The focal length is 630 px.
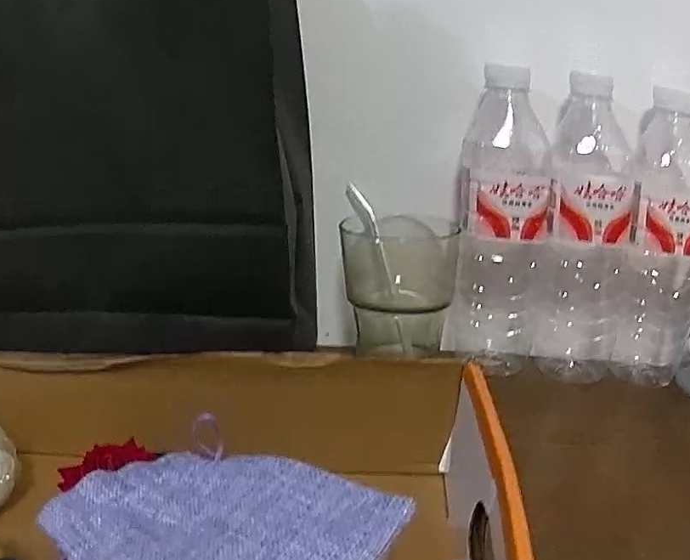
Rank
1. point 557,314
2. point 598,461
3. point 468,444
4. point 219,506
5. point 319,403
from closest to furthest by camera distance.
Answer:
point 219,506 → point 468,444 → point 319,403 → point 598,461 → point 557,314

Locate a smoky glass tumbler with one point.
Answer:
(396, 285)

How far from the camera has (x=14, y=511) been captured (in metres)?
0.296

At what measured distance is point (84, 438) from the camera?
34.2cm

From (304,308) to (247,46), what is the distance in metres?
0.174

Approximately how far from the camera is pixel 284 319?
0.396 meters

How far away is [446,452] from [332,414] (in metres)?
0.066

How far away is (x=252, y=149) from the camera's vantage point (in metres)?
0.363

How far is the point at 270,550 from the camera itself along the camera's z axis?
20.0cm

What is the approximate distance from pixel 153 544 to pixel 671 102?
1.425 ft

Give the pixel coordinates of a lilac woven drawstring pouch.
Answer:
(226, 552)

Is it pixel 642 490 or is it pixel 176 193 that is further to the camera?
pixel 176 193

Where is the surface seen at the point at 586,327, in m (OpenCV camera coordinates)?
(0.182, 0.028, 0.452)

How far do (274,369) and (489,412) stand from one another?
0.115 m

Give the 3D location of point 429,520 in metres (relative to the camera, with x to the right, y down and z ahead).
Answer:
(0.045, 0.119, 0.301)

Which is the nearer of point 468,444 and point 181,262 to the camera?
point 468,444

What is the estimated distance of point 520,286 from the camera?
444 mm

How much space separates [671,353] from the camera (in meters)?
0.450

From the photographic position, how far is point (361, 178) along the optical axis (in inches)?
19.14

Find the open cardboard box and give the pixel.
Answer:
(477, 476)
